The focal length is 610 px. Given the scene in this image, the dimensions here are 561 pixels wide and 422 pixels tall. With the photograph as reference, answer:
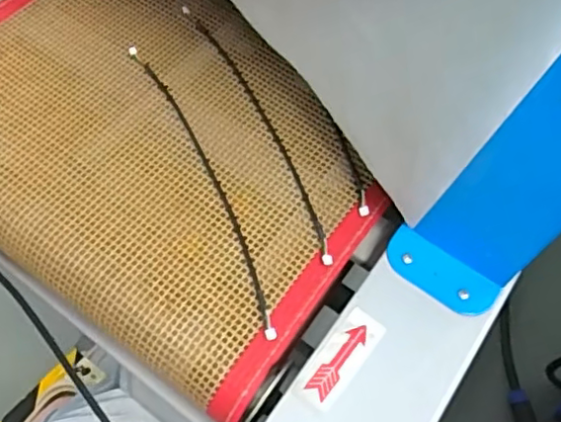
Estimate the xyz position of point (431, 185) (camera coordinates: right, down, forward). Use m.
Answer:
(0.093, -0.016, 0.385)

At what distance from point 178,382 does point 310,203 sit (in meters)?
0.161

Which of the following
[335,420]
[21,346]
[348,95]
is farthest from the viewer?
[21,346]

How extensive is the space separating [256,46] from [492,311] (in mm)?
288

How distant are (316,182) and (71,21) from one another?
0.272m

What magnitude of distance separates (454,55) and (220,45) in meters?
0.268

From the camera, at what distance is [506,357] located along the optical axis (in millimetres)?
1024

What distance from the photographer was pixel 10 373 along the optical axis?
1056mm

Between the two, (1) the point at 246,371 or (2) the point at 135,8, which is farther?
(2) the point at 135,8

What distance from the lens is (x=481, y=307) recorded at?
0.418m

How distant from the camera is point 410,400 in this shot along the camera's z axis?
0.387 m

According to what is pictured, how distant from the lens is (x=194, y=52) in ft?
1.735

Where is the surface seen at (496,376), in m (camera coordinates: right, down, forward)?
(0.350, 0.267, 1.028)

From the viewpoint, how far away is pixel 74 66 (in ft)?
1.717

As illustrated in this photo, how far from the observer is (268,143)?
0.491 metres

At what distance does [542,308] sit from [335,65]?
1018 millimetres

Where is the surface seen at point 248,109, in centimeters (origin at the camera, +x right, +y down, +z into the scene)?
(-2.7, -8.5, 50.7)

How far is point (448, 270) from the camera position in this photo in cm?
42.8

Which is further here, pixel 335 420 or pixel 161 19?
pixel 161 19

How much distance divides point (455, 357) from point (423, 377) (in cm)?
2.5

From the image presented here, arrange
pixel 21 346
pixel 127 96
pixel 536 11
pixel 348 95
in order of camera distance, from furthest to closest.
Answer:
pixel 21 346, pixel 127 96, pixel 348 95, pixel 536 11

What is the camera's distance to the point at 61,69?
1.721 feet
